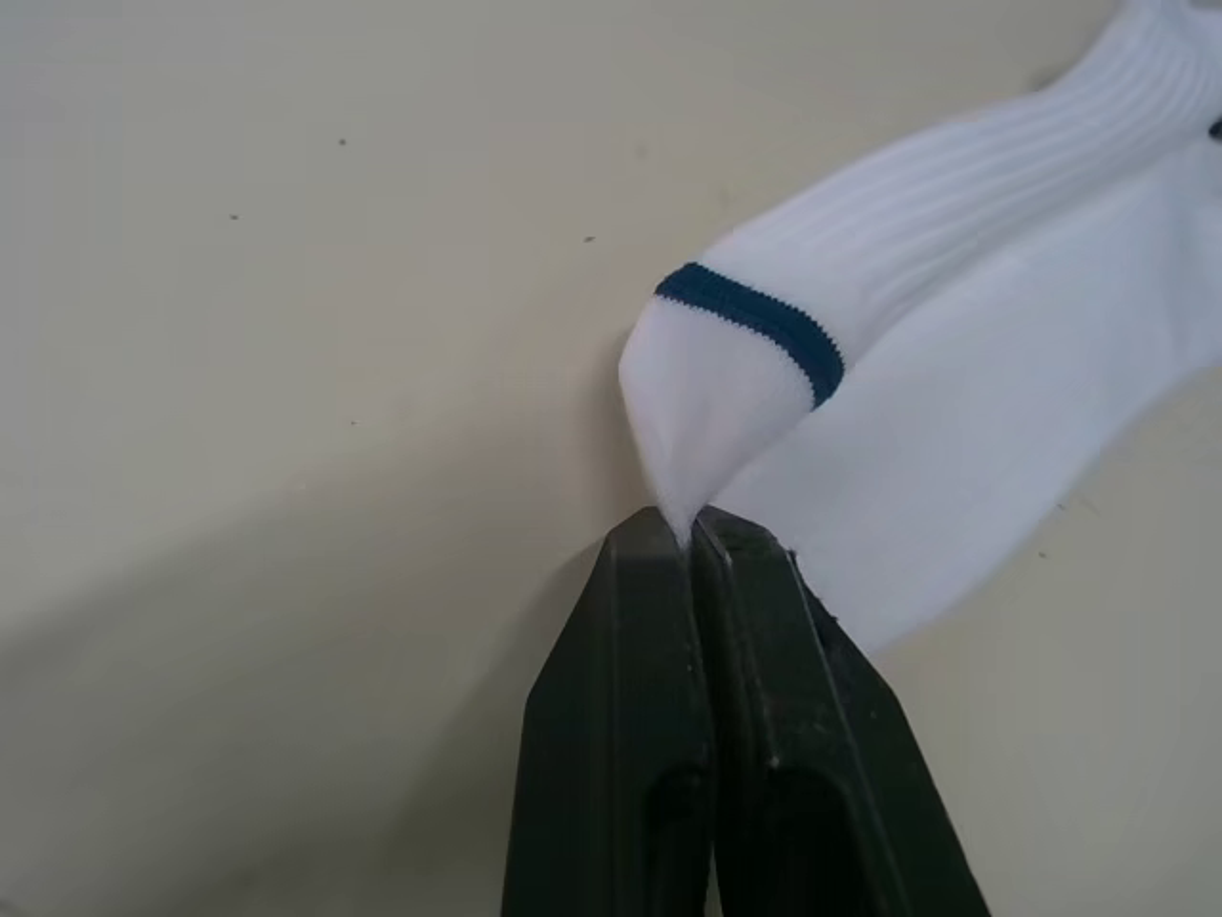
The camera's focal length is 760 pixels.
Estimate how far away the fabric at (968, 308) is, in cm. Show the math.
Physical size ≈ 6.5 cm
Edge pixels: (879, 154), (1071, 484)
Size in pixels = √((1071 - 879)² + (484 - 154)²) = 382 px
Distance from the camera = focal length · physical size / size in pixels = 760 · 6.5 / 382 = 12.9 cm
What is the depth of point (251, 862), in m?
0.08
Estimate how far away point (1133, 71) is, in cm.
16.8
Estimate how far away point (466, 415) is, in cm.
10.6
